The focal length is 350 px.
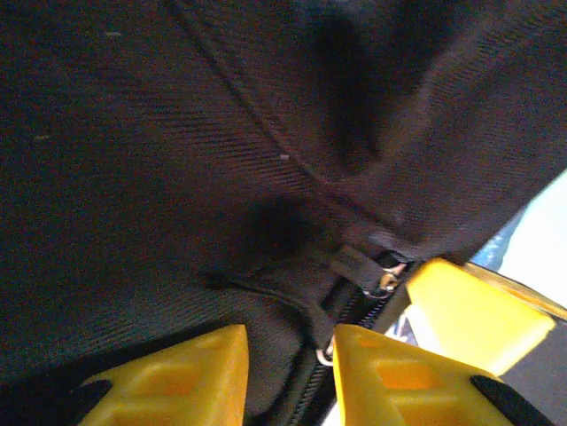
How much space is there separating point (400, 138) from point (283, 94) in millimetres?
33

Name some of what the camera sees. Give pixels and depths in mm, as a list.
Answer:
- zip (352, 303): 103 mm

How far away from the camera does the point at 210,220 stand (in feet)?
0.241

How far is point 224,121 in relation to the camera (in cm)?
6.5

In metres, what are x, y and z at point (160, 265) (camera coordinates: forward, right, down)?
(0.072, -0.025, 0.011)

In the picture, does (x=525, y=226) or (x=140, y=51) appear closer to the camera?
(x=140, y=51)

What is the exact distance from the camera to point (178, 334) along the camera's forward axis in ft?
0.257

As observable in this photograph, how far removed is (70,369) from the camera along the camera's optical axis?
0.067 m

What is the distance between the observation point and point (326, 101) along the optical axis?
0.078 meters

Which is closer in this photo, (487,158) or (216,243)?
(216,243)

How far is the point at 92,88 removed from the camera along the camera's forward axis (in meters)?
0.055

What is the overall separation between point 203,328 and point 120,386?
0.022 metres

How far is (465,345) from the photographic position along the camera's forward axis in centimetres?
10.3

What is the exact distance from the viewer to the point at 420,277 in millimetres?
116

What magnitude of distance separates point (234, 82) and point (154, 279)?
0.042m

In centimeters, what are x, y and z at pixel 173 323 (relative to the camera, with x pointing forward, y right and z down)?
(7.7, -2.5, 2.5)

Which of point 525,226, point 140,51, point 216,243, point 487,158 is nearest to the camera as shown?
point 140,51

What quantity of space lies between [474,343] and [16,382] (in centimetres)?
11.3
